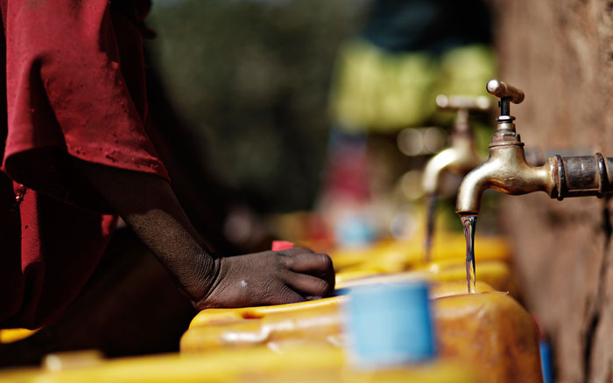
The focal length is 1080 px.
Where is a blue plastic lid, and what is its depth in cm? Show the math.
Location: (391, 324)
Edge pixels: (348, 330), (431, 319)
Apparent span = √((431 - 348)² + (330 - 319)²) = 84 px
Actual span ≈ 5.5 cm
Distance = focal length · actual span / apparent span = 1080 · 5.5 / 84 = 70.7 cm
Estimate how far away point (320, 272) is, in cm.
95.8
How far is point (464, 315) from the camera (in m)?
0.811
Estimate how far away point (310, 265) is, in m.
0.954
